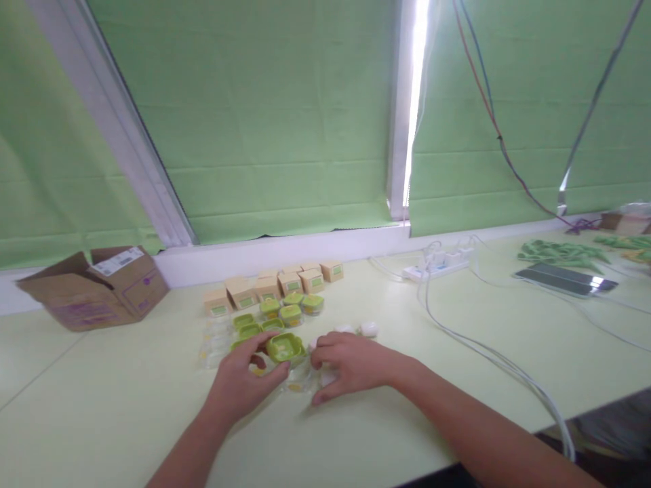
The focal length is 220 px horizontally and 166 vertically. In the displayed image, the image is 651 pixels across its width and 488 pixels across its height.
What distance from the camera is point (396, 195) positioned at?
821mm

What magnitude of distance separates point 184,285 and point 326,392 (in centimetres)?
61.2

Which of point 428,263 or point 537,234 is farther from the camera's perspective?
point 537,234

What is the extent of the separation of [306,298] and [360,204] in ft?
1.742

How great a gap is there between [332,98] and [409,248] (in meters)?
0.673

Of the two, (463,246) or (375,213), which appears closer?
(463,246)

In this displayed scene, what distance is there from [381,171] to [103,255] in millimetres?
931

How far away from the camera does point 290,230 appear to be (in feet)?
2.548

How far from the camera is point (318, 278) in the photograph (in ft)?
1.939

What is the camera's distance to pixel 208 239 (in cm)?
75.3

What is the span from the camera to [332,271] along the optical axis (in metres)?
0.648

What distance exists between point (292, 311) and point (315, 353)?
0.160m

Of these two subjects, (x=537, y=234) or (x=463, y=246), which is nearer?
(x=463, y=246)

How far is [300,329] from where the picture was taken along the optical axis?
46.5 cm

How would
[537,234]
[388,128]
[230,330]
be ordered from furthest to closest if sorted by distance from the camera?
[537,234] > [388,128] > [230,330]

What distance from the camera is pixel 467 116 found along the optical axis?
2.211 feet

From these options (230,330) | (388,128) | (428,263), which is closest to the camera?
(230,330)

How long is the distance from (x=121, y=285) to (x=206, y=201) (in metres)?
0.403

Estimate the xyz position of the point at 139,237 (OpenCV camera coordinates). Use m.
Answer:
(-0.607, -0.030, 0.737)

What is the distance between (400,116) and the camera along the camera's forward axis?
0.689 meters

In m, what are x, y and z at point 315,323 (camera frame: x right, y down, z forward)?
(-0.022, 0.230, 0.477)

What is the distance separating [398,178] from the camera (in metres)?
0.789

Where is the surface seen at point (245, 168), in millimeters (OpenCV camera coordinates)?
(-258, -323, 728)
